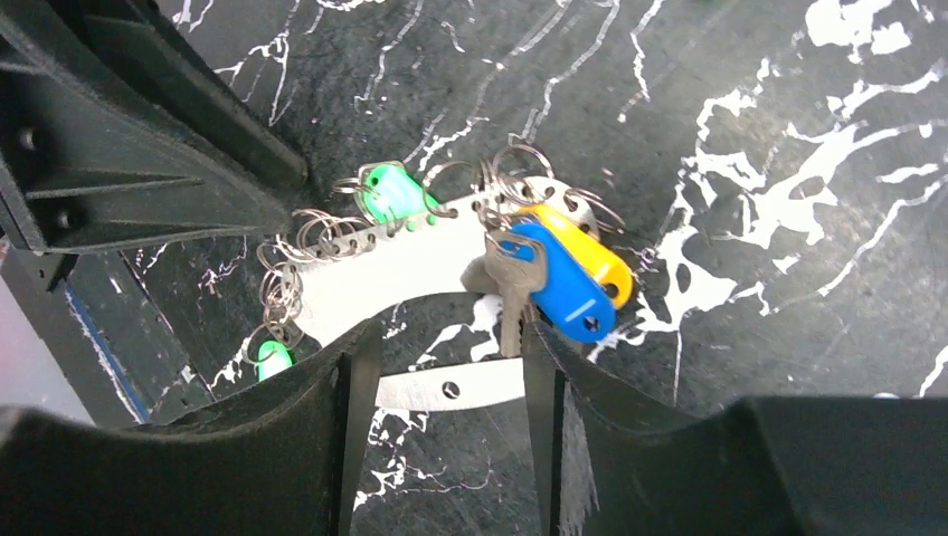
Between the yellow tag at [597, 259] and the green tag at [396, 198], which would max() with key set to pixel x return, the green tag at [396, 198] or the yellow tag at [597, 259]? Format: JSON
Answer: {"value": "the yellow tag"}
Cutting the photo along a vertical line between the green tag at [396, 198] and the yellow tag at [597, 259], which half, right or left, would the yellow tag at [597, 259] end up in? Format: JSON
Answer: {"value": "right"}
